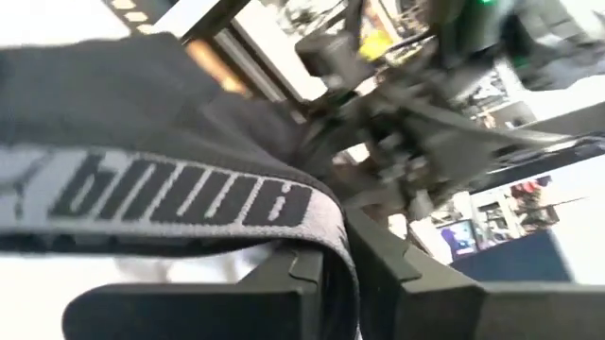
- Between the spot at pixel [542, 49] and the spot at pixel [296, 263], what's closest to the camera?
- the spot at pixel [296, 263]
- Between the spot at pixel [222, 33] and the spot at pixel [329, 75], what's closest to the camera?
- the spot at pixel [329, 75]
- Between the spot at pixel [193, 42] and the spot at pixel [355, 191], what's closest to the camera?
- the spot at pixel [355, 191]
- what is distance of the spot at pixel [367, 128] to the camera
Give it in millimeters.
- 211 mm
- What's the length of the vector from the spot at pixel [367, 128] to the spot at pixel [193, 42], in millimeters?
- 212 mm
- Can you estimate how far the spot at pixel [329, 75] is from the spot at pixel [355, 191], in millimeters?
- 90 mm
